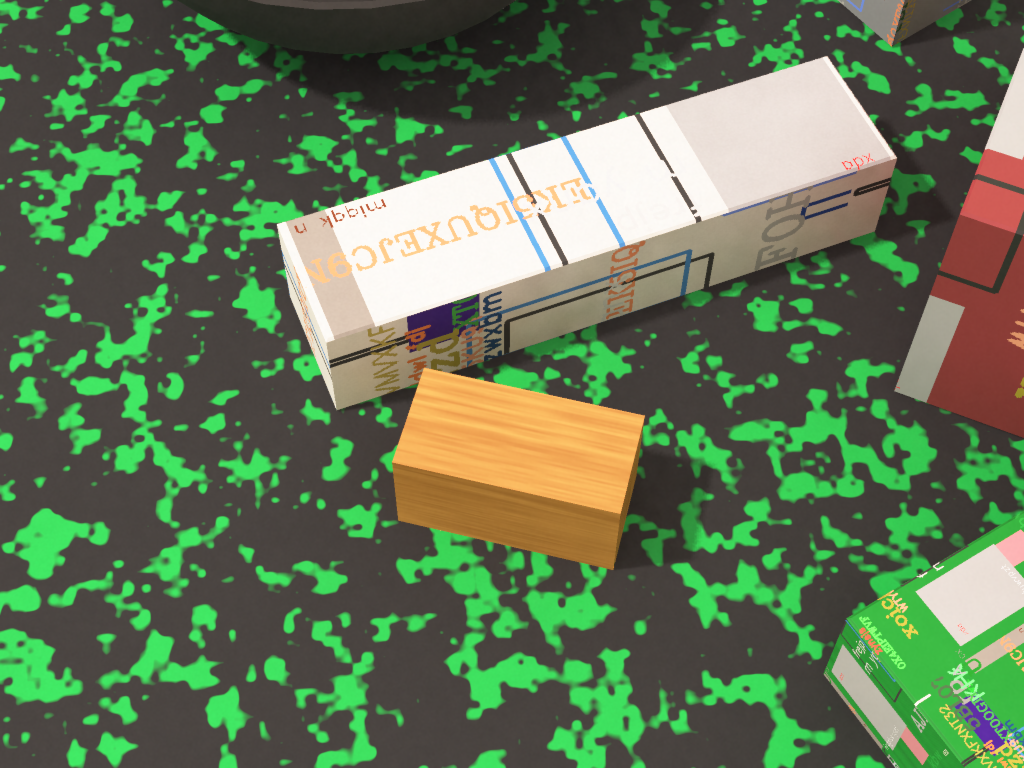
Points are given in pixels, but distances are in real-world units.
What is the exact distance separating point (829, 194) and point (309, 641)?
201 mm

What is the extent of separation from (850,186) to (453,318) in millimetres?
127

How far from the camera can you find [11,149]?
1.783 ft

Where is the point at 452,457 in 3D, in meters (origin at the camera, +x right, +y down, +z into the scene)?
(-0.016, 0.020, 0.444)

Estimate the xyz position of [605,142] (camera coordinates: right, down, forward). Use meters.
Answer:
(0.028, -0.072, 0.498)

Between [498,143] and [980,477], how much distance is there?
0.187 m

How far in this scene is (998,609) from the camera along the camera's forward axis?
0.417m

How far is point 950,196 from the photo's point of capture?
1.757 feet

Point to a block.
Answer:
(517,467)

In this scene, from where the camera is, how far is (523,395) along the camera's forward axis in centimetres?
45.5

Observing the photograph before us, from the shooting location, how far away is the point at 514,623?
454 mm

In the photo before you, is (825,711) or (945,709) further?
(825,711)

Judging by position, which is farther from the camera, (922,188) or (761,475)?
(922,188)

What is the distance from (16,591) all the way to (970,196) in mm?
276

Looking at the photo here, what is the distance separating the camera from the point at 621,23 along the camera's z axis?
0.576 meters

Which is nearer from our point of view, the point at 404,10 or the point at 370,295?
the point at 370,295

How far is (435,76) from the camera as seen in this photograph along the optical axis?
1.844ft

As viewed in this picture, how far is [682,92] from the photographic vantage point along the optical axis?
1.833 ft
